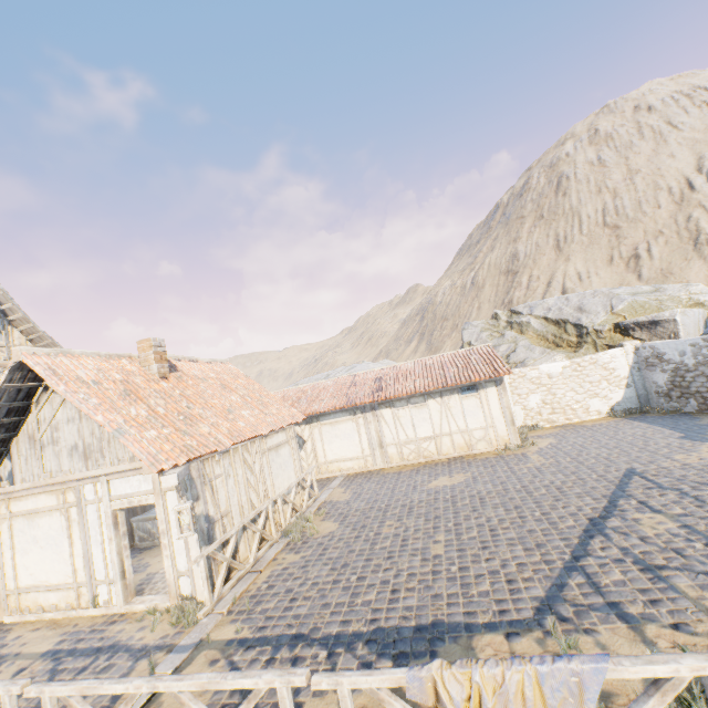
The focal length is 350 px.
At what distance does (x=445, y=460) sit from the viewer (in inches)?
584

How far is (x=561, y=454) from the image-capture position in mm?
12375

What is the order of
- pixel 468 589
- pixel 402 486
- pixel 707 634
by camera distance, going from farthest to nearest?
pixel 402 486
pixel 468 589
pixel 707 634

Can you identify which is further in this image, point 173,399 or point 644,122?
point 644,122

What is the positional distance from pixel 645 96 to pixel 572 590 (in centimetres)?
8981

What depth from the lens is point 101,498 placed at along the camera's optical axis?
8016 mm

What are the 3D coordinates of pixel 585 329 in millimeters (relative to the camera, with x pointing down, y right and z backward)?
(-1365, 12705, -19406)

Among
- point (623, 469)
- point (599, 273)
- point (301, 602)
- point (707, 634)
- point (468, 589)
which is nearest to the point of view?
point (707, 634)

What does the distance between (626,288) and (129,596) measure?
87.1ft

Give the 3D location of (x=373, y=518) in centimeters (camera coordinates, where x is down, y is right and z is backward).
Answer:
(470, 55, -1012)

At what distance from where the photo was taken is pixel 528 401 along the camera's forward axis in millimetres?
17406

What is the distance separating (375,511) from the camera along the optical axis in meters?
10.6

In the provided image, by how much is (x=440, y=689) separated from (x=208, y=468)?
21.8 ft

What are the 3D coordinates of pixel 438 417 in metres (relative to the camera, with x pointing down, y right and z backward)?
(2.75, 3.66, -15.31)

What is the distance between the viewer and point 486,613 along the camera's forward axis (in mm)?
5336

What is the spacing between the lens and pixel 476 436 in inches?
587

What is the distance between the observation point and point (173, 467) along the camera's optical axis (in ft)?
23.2

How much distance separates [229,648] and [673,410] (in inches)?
722

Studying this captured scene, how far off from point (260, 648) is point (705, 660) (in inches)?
221

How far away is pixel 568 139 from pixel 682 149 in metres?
28.1

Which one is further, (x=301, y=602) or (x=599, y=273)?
(x=599, y=273)

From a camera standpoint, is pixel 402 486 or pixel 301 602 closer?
pixel 301 602

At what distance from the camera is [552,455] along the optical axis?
12.5m
